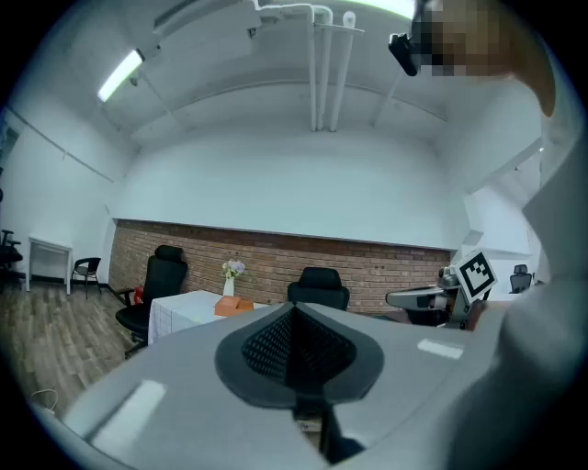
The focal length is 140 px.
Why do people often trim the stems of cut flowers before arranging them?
To help them take up water
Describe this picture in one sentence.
A fisheye view from a gripper shows a room with white walls, a strip of brick, a pale table, black office chairs and a vase of flowers.
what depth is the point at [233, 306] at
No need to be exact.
3 feet.
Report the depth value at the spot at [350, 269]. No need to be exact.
4 feet.
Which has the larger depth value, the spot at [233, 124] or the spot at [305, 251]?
The spot at [233, 124].
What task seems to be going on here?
A gripper is being held over a table, but the exact task isn't clear.
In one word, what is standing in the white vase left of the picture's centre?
Flowers
